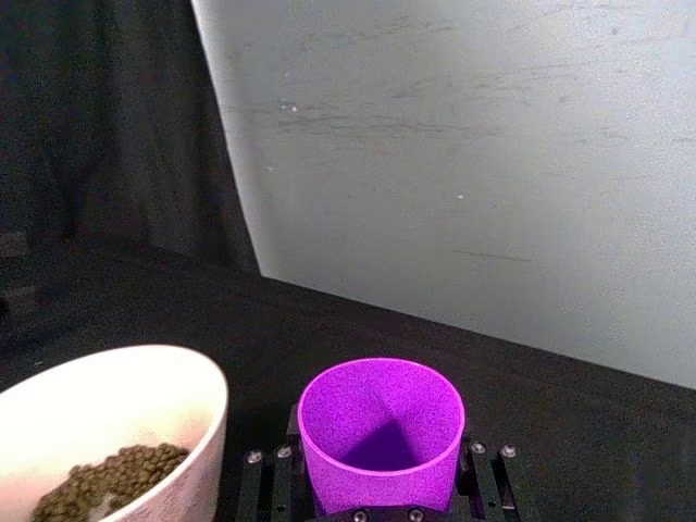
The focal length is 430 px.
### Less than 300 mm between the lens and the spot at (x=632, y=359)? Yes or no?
No.

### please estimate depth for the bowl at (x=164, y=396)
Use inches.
10.0 in.

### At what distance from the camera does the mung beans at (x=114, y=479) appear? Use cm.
24.3 cm.

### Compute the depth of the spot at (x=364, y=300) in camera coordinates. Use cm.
84.5 cm.

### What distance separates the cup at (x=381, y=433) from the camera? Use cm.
16.4 cm.

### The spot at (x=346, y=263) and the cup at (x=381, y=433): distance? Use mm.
678 mm.

